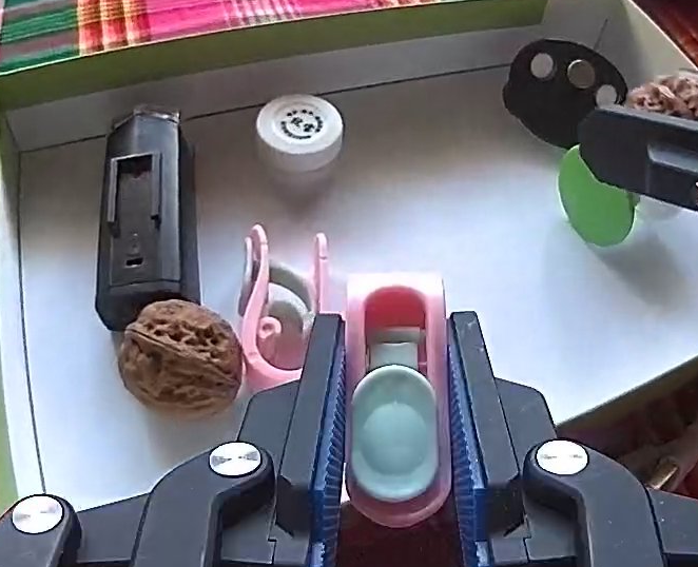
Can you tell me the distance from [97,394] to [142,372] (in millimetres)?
26

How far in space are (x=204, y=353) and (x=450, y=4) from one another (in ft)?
0.47

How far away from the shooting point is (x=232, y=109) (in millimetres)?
215

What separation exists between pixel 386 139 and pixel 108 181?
9.4cm

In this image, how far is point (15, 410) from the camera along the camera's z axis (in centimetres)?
14.1

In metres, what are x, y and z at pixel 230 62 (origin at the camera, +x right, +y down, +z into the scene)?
(-0.039, -0.070, 0.198)

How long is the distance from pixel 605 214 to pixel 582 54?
6.8 centimetres

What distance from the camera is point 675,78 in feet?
0.45

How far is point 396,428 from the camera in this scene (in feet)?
0.34

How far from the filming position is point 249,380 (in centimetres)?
15.8

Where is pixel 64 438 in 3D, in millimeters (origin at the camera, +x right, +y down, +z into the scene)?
(-72, 42, 152)

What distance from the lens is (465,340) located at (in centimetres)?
10.8

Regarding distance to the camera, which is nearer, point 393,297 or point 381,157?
point 393,297

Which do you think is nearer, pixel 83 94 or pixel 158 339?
pixel 158 339

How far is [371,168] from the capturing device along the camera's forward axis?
0.21 metres

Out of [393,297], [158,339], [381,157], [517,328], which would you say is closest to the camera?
[393,297]

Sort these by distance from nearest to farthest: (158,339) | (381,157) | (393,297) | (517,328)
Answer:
(393,297)
(158,339)
(517,328)
(381,157)

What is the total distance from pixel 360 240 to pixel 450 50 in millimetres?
86

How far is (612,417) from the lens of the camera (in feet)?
0.51

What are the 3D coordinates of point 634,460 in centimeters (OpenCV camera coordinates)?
(7.4, 5.0, 15.8)

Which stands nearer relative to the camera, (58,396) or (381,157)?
(58,396)

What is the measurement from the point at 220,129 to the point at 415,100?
0.232 ft

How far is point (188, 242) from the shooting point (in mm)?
173
